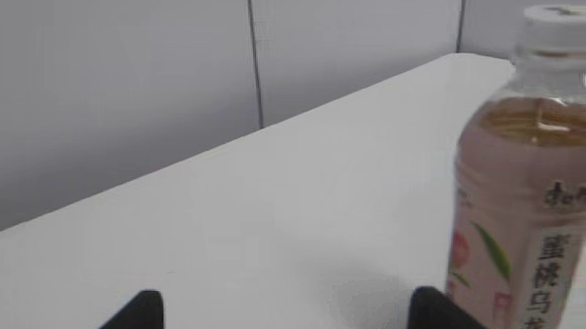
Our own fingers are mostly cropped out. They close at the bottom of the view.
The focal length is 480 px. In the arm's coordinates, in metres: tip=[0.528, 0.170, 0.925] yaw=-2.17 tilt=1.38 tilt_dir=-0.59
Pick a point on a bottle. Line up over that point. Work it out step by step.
Bottle: at (523, 218)
Going straight down, the gripper lands: below the picture
Error right in the picture ≈ 0.102 m
Error up in the picture ≈ 0.085 m
Picture right, in the arm's axes = (cos(yaw), sin(yaw)) = (cos(-2.17), sin(-2.17)) = (-0.564, -0.826)
Picture up, in the arm's axes = (-sin(yaw), cos(yaw)) = (0.826, -0.564)
Move = error right × picture right + error up × picture up = 0.102 × (-0.564, -0.826) + 0.085 × (0.826, -0.564) = (0.013, -0.132) m
New position = tip + move = (0.528, 0.170) + (0.013, -0.132) = (0.541, 0.038) m
Distance to move = √(0.013² + (-0.132)²) = 0.133 m
Lined up before the move (within 0.02 m)? 0.133 ≥ 0.02, so no
